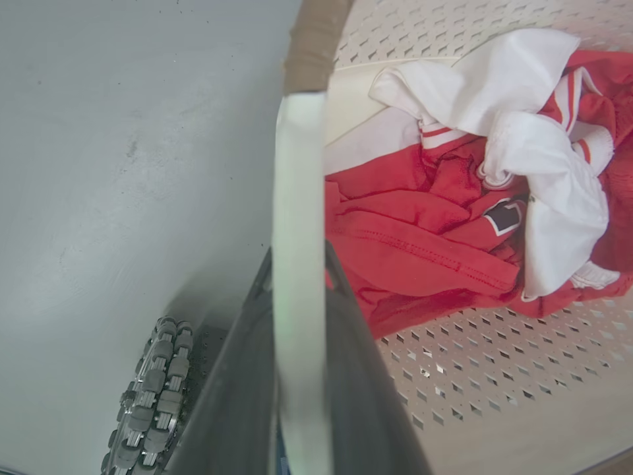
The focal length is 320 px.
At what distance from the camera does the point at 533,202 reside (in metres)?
0.206

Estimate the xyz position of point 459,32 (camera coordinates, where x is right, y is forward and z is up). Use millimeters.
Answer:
(94, 207, 134)

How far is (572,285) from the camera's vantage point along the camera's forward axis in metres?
0.224

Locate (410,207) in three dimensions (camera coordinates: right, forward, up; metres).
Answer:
(0.066, 0.230, 0.021)

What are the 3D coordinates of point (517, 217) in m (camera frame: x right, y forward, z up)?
(0.133, 0.215, 0.013)

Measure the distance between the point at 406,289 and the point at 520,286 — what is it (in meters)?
0.078

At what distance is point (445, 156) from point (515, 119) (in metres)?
0.047

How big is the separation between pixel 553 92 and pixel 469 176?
0.244 ft

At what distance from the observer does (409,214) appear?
231 mm

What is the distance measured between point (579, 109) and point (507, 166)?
0.077m

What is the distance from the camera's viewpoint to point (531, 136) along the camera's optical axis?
195mm

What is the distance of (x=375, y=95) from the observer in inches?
8.95

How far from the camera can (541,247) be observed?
0.206 metres

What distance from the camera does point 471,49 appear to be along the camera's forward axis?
0.215 meters

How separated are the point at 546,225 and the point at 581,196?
1.18 inches

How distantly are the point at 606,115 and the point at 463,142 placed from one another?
9.2 centimetres

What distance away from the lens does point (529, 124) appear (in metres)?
0.195

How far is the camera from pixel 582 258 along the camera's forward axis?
0.709ft
